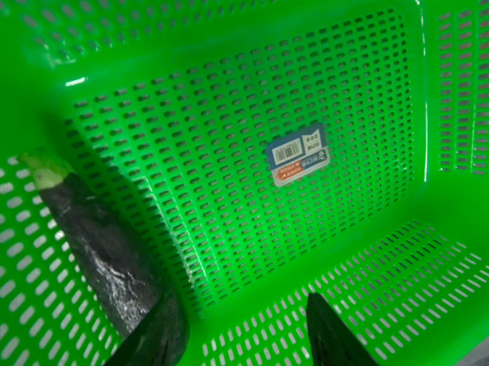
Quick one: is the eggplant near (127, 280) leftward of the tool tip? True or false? True
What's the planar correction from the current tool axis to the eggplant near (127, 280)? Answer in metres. It's 0.075 metres left and 0.029 metres down.
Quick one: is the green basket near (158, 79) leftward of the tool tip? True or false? True
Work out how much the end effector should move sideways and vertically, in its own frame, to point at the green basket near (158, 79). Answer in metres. Shift 0.058 metres left and 0.077 metres up.
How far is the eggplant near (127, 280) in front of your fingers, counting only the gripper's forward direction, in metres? 0.036 metres from the fingertips.
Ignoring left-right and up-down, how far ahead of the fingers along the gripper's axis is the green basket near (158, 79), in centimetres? The green basket near (158, 79) is 9.6 centimetres ahead.
